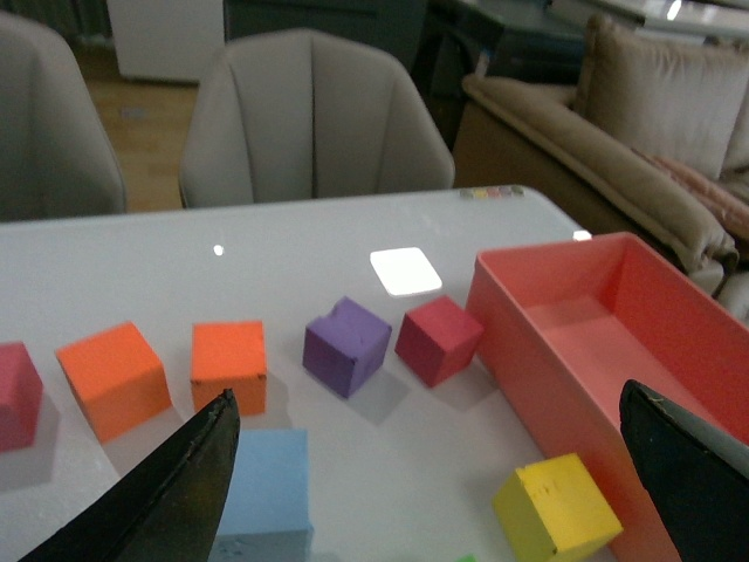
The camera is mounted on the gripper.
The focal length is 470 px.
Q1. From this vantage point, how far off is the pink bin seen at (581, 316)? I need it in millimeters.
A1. It's 596 millimeters away.

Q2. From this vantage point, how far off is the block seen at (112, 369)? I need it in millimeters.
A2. It's 355 millimeters away.

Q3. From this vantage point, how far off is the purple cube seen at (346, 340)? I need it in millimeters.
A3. It's 422 millimeters away.

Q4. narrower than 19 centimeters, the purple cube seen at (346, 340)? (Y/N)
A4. Y

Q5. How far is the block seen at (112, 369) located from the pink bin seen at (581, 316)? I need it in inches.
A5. roughly 20.6 inches

